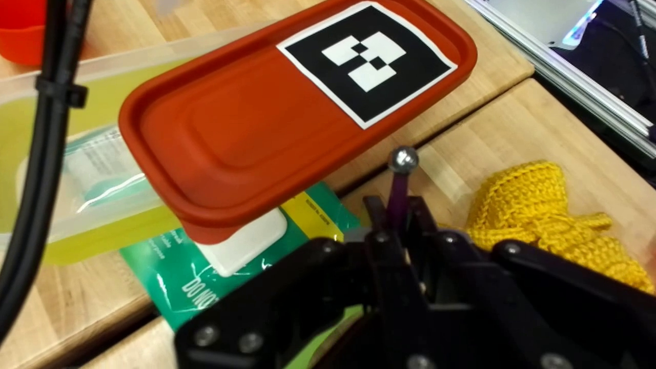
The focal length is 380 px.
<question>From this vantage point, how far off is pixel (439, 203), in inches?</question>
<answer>Somewhere near 14.0 in.</answer>
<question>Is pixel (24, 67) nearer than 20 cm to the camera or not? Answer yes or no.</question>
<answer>no</answer>
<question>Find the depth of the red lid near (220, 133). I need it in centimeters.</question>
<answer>22.2 cm or so.</answer>
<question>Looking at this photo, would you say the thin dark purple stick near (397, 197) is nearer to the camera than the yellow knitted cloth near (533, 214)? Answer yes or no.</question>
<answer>yes</answer>
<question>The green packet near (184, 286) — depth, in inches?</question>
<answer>10.1 in or so.</answer>
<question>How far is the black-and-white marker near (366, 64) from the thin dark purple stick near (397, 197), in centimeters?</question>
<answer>Estimated: 13.4 cm.</answer>
